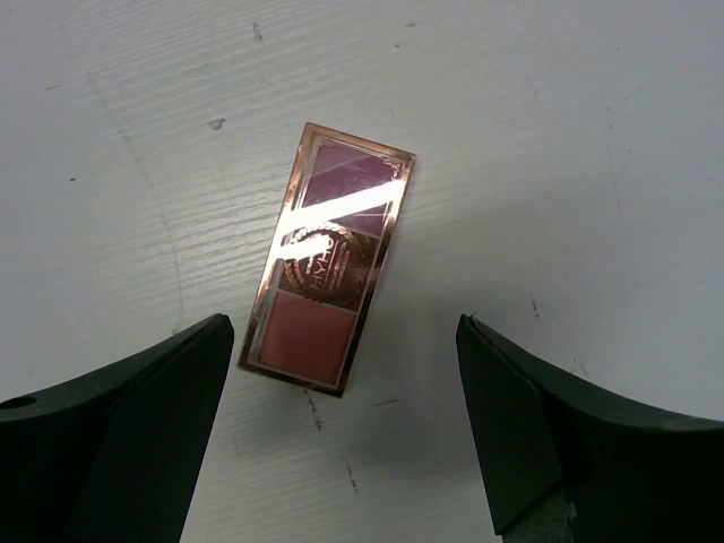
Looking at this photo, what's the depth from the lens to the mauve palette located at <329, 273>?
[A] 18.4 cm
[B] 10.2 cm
A

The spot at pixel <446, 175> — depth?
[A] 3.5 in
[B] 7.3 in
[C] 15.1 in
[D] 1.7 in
B

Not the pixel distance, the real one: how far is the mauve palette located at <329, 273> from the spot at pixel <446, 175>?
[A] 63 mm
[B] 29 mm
A

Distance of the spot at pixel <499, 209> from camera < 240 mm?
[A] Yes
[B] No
A

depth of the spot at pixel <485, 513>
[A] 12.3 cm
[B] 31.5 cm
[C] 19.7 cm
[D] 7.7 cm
C

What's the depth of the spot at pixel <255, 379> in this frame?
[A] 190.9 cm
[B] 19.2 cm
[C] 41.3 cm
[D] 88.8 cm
B

